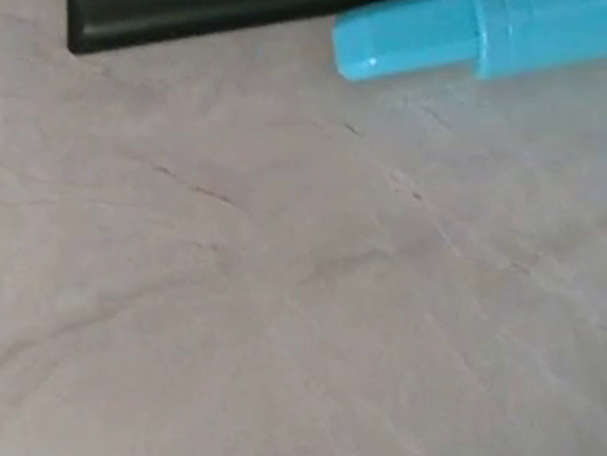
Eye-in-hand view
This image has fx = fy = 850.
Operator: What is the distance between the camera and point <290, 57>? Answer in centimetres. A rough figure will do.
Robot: Approximately 26 cm
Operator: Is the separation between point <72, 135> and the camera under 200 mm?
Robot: No
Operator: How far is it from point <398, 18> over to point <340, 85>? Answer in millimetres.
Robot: Approximately 29 mm
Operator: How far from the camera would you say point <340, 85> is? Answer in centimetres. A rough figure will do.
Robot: Approximately 25 cm
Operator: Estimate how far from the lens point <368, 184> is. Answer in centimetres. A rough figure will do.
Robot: Approximately 24 cm
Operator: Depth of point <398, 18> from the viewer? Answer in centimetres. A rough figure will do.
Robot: Approximately 23 cm
